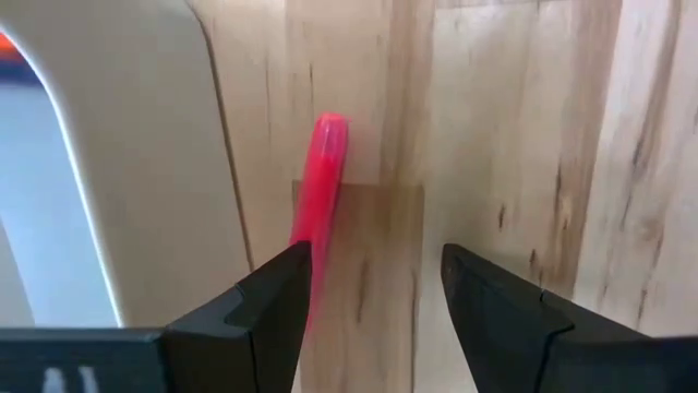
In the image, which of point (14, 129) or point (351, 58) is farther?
point (14, 129)

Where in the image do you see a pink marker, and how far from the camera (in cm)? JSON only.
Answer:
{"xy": [323, 164], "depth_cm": 11.0}

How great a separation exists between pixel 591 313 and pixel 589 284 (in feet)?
0.133

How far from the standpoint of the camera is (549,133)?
0.307 ft

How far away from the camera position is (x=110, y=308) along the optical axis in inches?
6.07

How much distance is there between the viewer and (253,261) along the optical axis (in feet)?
0.426

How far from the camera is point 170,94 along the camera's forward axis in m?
0.095

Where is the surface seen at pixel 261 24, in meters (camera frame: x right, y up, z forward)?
(-0.028, 0.054, 0.109)

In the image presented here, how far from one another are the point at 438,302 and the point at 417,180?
4.0cm

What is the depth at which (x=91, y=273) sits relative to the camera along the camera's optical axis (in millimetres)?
152

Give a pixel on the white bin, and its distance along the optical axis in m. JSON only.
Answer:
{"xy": [120, 164], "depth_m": 0.076}

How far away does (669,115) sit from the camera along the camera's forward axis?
8.5 centimetres

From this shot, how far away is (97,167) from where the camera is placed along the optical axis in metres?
0.071

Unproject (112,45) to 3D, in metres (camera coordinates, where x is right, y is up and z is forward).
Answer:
(-0.053, 0.034, 0.078)

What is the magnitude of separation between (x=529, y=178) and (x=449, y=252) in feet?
0.099

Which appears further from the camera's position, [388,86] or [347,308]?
[347,308]

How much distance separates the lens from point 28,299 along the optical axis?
6.53 inches

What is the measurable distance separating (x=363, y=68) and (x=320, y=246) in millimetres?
56
